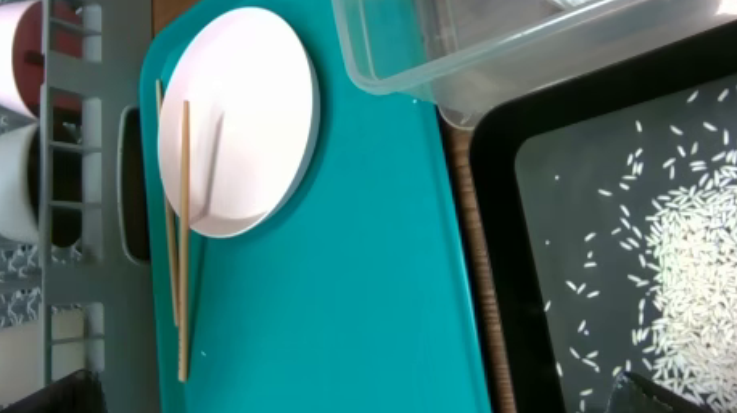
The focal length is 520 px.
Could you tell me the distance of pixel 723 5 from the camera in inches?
7.87

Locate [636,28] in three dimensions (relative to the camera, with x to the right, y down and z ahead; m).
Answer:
(0.104, -0.070, 0.206)

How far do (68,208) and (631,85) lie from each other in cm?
43.1

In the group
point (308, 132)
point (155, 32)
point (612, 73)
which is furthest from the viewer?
point (155, 32)

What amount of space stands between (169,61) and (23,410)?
1.590 ft

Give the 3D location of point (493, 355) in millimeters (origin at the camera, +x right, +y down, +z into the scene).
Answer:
(70, 84, 294)

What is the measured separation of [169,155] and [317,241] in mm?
180

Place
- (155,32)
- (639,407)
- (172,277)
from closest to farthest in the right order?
(639,407) → (172,277) → (155,32)

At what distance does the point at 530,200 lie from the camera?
0.292m

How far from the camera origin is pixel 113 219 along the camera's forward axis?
46.9cm

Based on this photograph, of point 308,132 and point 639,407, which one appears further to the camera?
point 308,132

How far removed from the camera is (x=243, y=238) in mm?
425

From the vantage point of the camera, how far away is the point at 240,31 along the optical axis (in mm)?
428

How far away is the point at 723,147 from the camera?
24.3cm

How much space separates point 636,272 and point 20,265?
655 millimetres

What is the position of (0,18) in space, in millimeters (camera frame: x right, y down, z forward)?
(-327, -168, 452)

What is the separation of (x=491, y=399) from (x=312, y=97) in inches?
8.98

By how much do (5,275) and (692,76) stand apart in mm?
716

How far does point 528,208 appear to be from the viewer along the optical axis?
0.960 ft

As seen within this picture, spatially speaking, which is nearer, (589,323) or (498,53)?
(498,53)

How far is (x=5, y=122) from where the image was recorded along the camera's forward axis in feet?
2.286

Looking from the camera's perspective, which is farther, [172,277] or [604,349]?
[172,277]

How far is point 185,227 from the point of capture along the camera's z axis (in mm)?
432
